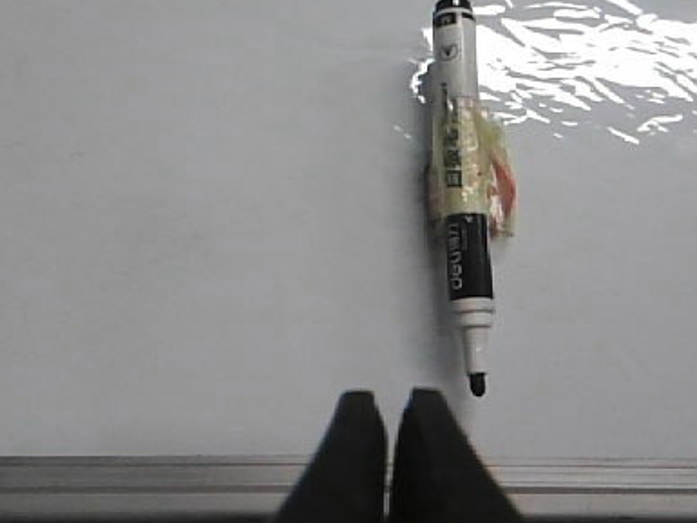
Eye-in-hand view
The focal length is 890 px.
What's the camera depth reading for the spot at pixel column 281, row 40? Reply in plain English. Roughly 0.33 metres from the viewpoint.
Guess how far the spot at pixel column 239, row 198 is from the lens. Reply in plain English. I'd estimate 0.32 metres.
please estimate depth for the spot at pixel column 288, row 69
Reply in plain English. Roughly 0.33 metres.
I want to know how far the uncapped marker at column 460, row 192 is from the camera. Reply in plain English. The depth is 0.29 metres.
